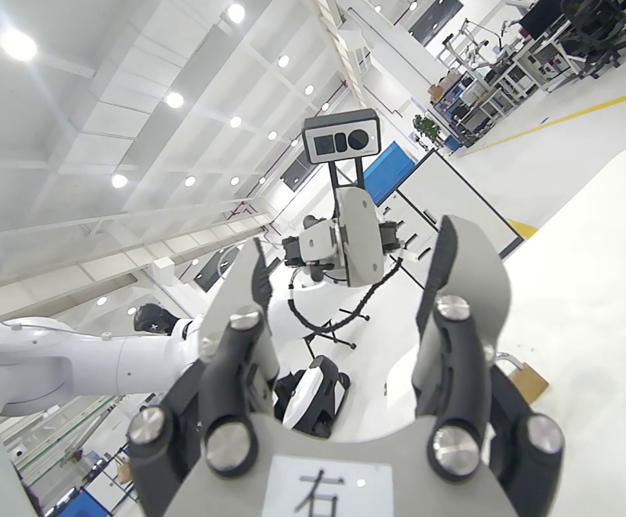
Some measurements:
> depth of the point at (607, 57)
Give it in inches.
113.9 in
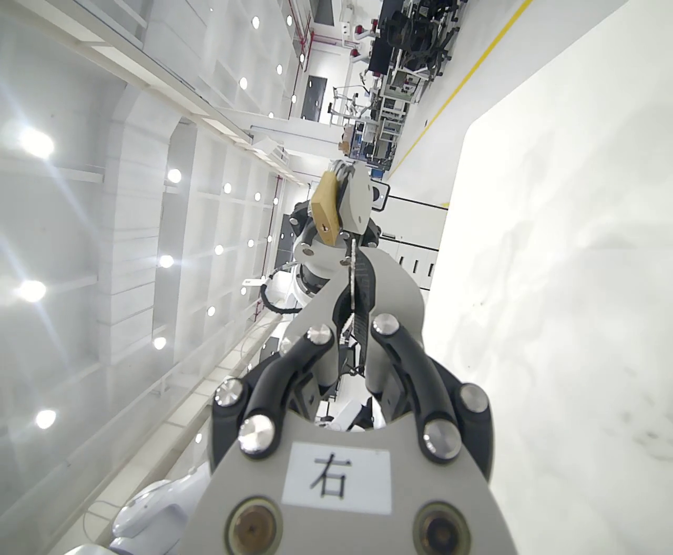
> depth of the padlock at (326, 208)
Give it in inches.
7.0 in
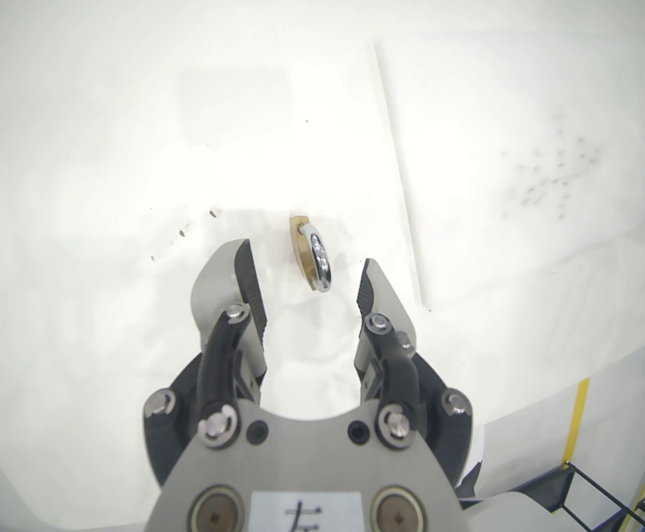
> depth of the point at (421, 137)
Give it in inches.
6.7 in
